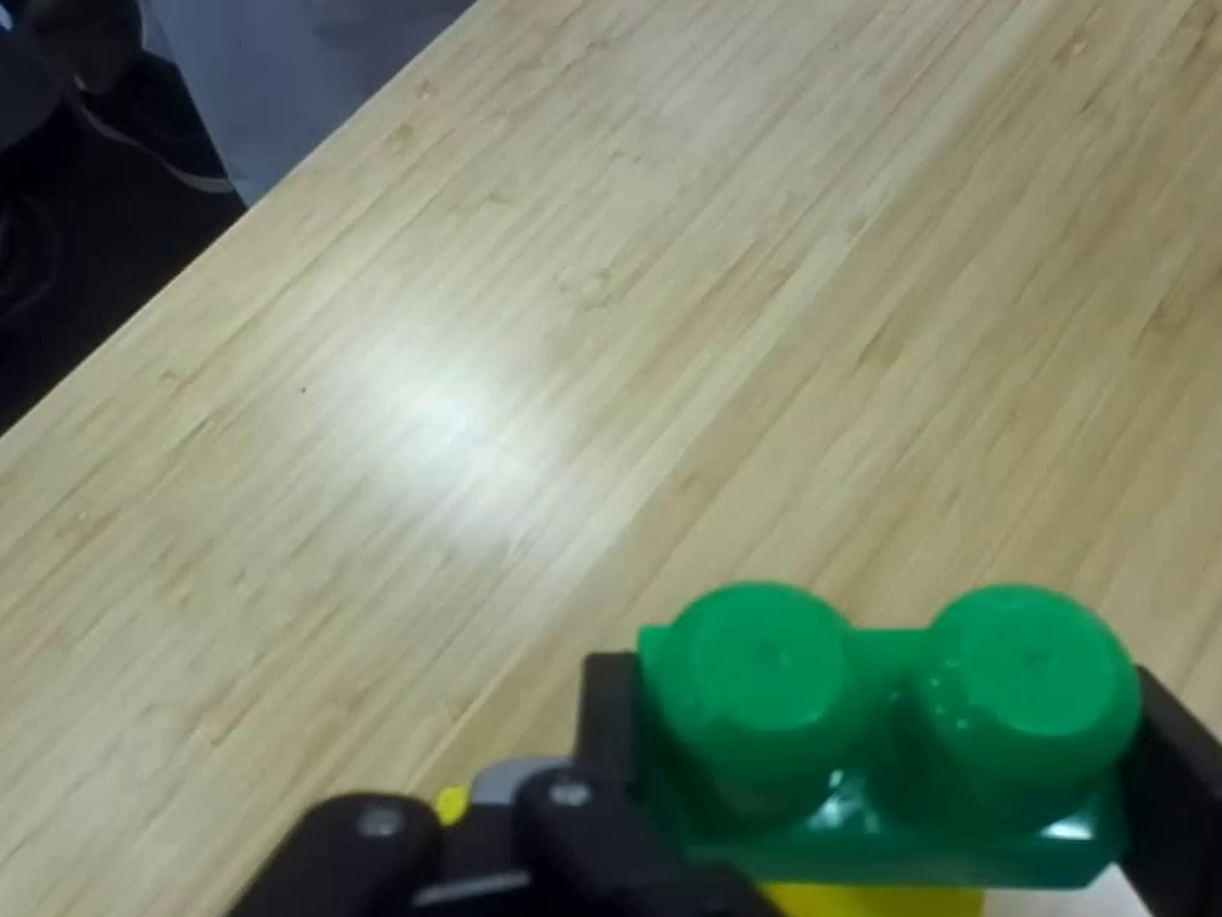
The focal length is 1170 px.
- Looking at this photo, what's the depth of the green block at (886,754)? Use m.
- Approx. 0.146 m.
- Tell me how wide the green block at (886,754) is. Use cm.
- Approx. 3.2 cm.
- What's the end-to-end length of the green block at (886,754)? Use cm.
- Approx. 5.6 cm.
